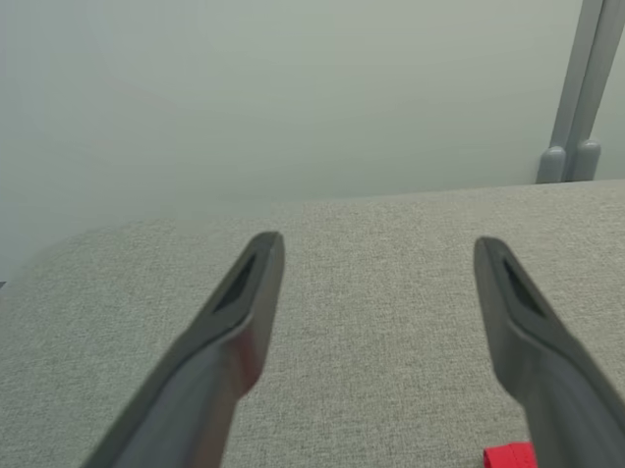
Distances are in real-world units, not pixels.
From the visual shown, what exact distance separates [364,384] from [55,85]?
534mm

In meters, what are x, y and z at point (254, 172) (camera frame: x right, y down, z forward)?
(-0.080, -0.084, 0.668)

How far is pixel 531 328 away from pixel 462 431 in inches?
7.40

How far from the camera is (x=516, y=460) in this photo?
0.731ft

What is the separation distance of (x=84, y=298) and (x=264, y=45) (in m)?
0.354

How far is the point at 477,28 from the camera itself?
553 mm

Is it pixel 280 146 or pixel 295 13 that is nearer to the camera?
pixel 295 13

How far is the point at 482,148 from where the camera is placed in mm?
656

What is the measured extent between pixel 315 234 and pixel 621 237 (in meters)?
0.234

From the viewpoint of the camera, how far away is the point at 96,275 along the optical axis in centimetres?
38.0

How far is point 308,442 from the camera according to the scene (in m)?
0.249

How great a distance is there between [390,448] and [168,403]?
0.197 m

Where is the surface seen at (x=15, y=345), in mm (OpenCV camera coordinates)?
(-197, 75, 336)

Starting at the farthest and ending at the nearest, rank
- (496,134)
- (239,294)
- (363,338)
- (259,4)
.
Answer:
1. (496,134)
2. (259,4)
3. (363,338)
4. (239,294)

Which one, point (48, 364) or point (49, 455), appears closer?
point (49, 455)

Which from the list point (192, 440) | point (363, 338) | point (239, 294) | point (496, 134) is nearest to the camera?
point (192, 440)

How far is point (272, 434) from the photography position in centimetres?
25.6

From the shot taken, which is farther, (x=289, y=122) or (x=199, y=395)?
(x=289, y=122)

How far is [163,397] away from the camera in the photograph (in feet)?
0.238

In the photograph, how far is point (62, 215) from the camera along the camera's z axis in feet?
2.334

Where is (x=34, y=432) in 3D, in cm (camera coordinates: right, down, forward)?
(-15.3, 11.0, 27.9)

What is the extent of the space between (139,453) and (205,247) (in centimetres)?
32.9

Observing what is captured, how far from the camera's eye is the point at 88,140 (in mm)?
641
